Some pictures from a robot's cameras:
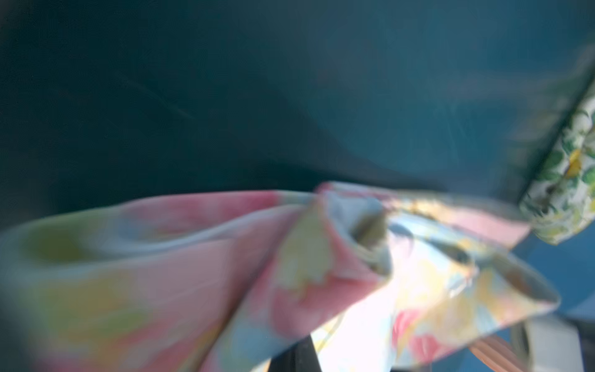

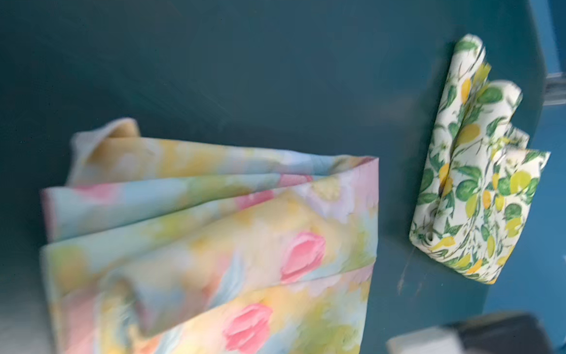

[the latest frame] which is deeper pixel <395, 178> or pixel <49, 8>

Pixel <395, 178>

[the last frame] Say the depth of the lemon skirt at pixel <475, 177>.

~0.313 meters

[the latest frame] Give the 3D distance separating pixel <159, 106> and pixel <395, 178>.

~0.213 meters

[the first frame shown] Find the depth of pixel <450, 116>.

~0.114 meters

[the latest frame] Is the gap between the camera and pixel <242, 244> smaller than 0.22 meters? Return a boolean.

True

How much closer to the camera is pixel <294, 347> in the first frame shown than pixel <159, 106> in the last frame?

0.076 meters

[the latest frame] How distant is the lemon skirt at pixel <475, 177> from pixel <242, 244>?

~0.261 meters

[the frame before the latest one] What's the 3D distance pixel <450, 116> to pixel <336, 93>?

~0.077 meters

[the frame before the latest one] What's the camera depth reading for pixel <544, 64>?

~0.148 meters

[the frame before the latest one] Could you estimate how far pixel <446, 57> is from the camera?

~0.097 meters

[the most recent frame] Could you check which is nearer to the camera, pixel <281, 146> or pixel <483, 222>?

Pixel <281, 146>

